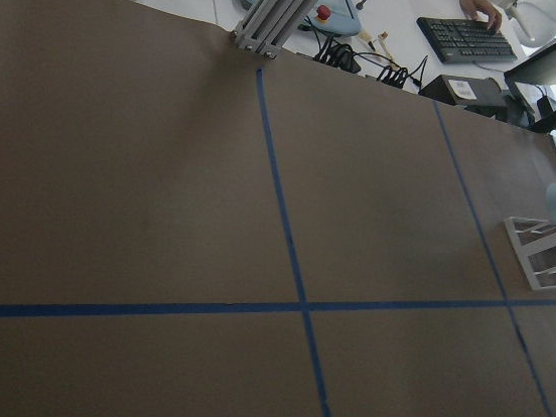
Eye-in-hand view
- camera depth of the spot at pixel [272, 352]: 487 mm
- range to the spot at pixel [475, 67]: 1322 mm
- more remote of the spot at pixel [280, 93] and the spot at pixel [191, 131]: the spot at pixel [280, 93]
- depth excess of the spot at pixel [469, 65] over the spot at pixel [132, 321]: 885 mm
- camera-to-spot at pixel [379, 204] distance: 682 mm
